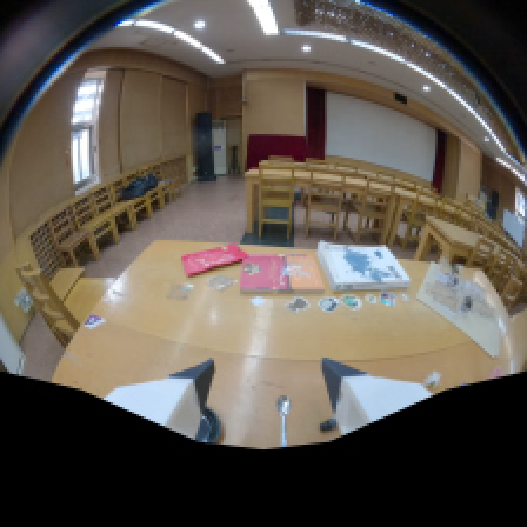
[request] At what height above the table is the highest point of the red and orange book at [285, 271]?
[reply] 2.2 cm.
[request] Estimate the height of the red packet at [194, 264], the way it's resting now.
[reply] 1.7 cm.
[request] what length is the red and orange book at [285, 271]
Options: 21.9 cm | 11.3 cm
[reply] 21.9 cm
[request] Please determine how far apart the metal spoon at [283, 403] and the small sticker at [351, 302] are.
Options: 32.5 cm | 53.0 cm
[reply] 32.5 cm
